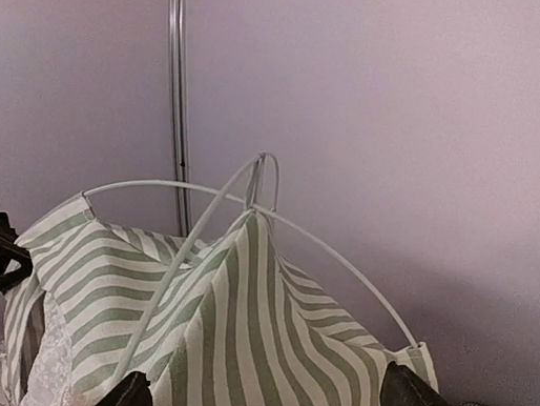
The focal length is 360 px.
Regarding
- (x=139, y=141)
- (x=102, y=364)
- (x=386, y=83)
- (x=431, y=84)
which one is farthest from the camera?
(x=139, y=141)

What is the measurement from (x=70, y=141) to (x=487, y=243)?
0.83 metres

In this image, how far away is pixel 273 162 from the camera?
0.70 m

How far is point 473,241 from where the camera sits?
1.496ft

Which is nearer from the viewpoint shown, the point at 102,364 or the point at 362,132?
the point at 102,364

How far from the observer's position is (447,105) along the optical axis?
438mm

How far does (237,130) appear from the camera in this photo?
2.473 feet

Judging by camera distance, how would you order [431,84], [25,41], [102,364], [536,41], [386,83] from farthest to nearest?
[25,41] > [386,83] > [431,84] > [536,41] > [102,364]

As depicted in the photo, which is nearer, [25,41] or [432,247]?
[432,247]

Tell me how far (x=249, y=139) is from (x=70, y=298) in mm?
581

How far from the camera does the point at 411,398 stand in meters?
0.08

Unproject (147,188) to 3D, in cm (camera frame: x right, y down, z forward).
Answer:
(-32.0, -3.7, 90.2)

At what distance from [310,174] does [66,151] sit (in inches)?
21.21

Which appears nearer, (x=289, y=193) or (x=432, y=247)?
(x=432, y=247)

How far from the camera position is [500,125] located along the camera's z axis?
392 millimetres

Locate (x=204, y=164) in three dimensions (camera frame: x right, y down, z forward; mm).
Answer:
(-162, -95, 876)

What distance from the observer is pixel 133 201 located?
0.88m

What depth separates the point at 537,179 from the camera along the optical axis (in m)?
0.37

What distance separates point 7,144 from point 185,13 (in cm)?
51.5

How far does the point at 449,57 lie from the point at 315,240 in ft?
1.32

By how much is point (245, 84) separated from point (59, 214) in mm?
539

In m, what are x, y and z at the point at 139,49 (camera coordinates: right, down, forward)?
(-0.309, -0.364, 0.761)

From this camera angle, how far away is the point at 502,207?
41.4 cm
